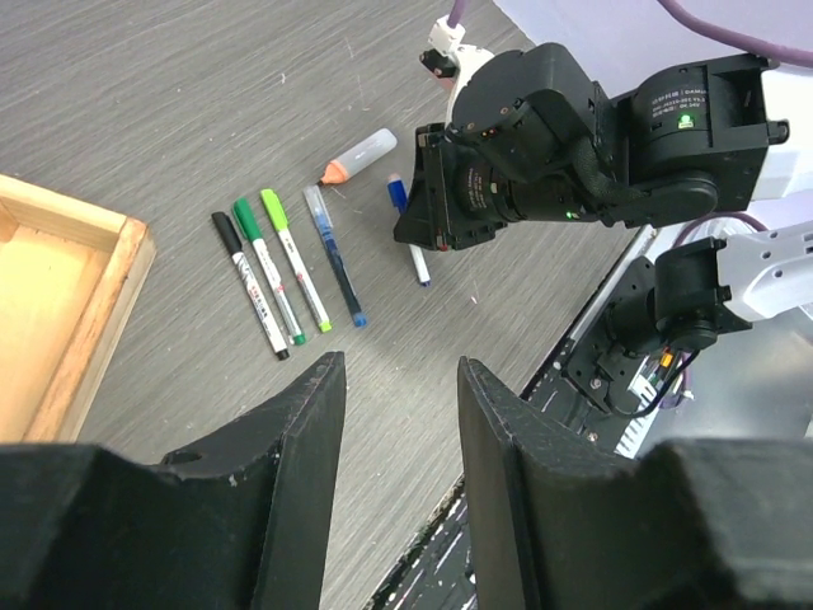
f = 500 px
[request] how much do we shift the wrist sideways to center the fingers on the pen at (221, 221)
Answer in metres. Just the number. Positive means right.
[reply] -0.16
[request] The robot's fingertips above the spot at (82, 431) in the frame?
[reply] yes
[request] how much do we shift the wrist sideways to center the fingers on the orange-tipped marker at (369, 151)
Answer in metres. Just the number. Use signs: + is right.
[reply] -0.04
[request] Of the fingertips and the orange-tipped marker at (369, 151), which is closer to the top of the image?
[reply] the orange-tipped marker at (369, 151)
